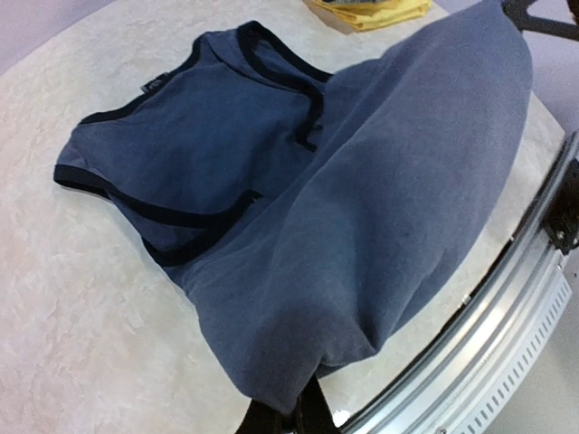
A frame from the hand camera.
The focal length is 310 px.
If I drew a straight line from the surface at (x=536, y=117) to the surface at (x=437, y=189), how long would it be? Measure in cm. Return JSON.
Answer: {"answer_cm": 51.6}
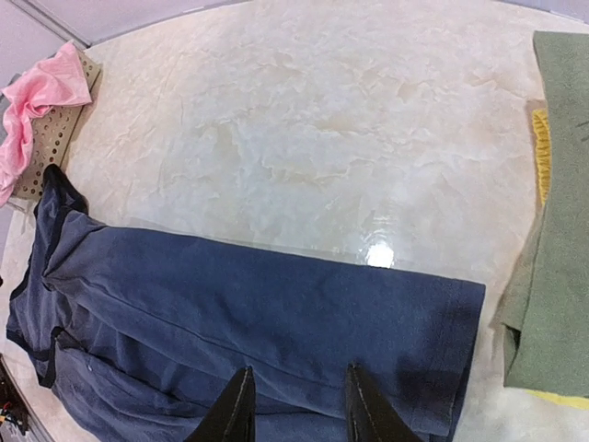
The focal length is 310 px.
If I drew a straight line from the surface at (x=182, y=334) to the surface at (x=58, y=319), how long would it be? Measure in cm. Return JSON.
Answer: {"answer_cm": 24.5}
